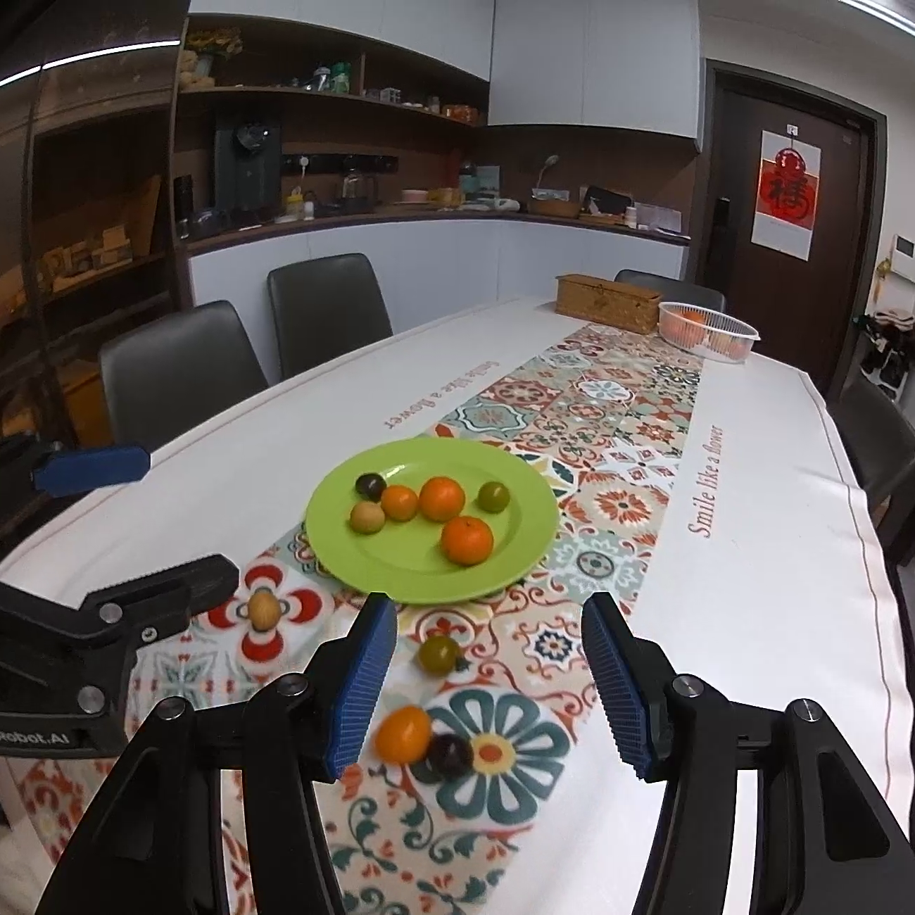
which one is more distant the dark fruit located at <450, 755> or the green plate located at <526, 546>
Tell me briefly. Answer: It would be the green plate.
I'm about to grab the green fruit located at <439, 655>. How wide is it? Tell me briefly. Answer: Maybe 2.8cm.
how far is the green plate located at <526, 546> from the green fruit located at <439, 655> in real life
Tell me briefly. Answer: Best guess: 12.1cm.
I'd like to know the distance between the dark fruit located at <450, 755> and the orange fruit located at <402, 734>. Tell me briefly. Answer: They're about 2.8cm apart.
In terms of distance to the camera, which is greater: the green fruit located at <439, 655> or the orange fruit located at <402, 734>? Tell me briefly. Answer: I think the green fruit.
